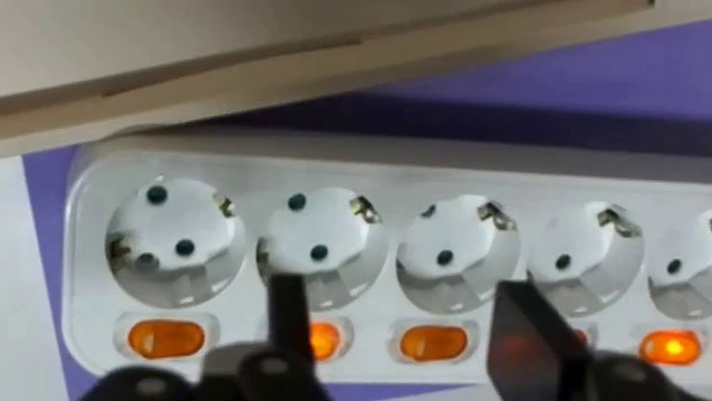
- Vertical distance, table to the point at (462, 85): 0.0 cm
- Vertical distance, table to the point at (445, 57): 2.7 cm
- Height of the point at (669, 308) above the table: 3.6 cm
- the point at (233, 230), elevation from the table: 3.7 cm
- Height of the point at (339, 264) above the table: 3.1 cm
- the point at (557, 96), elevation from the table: 0.0 cm
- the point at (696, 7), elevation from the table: 2.9 cm
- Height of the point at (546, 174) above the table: 4.2 cm
